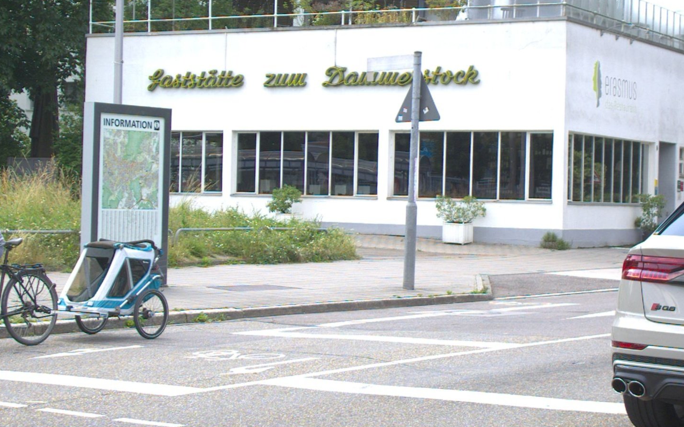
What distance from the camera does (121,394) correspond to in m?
11.7

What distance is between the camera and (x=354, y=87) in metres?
37.9

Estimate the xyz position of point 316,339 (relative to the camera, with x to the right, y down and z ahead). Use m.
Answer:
(-0.25, 1.25, 16.28)

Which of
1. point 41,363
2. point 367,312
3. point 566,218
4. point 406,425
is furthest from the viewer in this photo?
point 566,218

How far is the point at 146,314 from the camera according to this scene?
1577 centimetres

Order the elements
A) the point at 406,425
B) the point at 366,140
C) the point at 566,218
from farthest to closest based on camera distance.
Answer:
the point at 366,140, the point at 566,218, the point at 406,425

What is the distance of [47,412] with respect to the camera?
10.7 m

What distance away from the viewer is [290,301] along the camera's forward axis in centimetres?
2048

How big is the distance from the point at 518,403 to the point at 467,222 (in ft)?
80.3

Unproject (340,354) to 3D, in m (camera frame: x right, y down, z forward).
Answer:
(-0.01, 1.25, 14.49)

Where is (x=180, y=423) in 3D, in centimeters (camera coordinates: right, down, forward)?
(-104, 134, 1043)

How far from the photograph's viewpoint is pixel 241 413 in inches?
424

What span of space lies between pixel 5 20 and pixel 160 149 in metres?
21.3

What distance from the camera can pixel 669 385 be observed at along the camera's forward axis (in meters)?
8.44

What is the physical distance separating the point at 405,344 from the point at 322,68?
915 inches

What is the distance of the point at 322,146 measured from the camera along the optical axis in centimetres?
3860

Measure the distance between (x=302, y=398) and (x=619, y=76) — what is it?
1066 inches

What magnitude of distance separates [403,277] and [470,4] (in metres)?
13.1

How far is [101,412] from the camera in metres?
10.8

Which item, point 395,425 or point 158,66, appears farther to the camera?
point 158,66

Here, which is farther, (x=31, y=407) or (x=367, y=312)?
(x=367, y=312)

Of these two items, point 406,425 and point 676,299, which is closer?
point 676,299

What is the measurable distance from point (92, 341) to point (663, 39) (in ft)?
89.2
